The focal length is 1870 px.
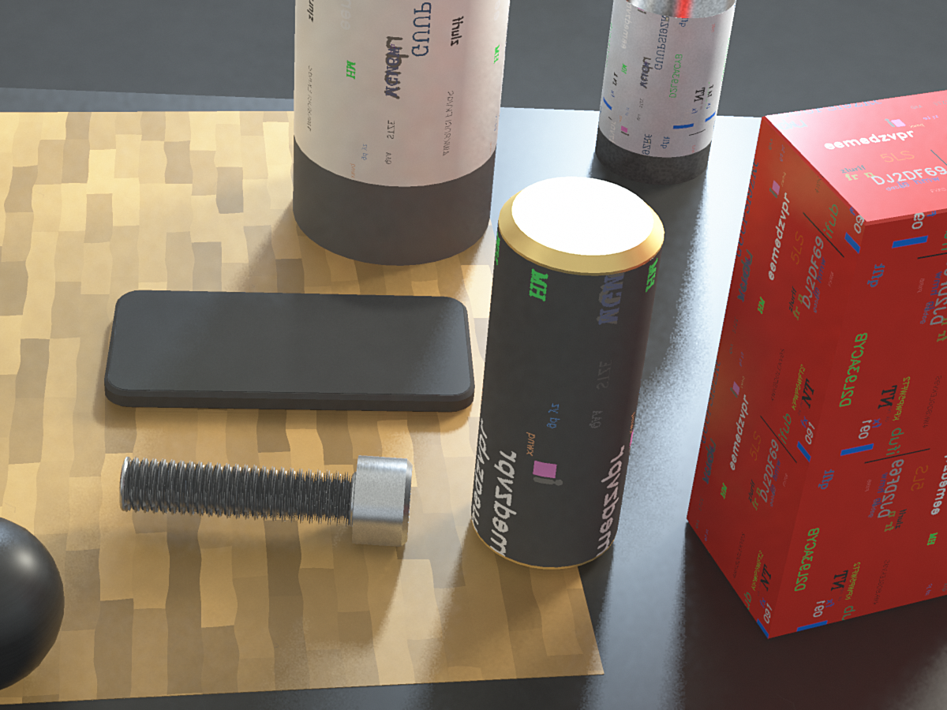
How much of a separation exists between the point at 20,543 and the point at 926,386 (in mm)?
286

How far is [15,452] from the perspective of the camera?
687 mm

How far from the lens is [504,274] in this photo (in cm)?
59.3

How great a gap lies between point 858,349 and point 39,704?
27.9cm

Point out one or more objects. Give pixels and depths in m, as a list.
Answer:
- bolt (278, 494): 0.648 m

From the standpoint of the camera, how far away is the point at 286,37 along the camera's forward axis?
2.73 meters

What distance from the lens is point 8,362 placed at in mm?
728

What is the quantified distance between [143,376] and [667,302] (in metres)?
0.22

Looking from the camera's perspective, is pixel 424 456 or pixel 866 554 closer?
pixel 866 554

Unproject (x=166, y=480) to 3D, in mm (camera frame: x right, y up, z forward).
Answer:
(-106, -43, 649)

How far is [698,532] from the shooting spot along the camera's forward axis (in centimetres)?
67.5

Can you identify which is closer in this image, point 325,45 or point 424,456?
point 424,456

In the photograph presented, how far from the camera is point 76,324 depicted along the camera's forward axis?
0.75 meters

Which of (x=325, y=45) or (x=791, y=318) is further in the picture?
(x=325, y=45)

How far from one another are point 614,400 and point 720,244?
236mm

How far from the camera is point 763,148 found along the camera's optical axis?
58.3cm

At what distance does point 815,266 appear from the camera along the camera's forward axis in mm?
565

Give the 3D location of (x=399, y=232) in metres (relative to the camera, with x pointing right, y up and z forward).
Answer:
(-0.031, 0.052, 0.789)
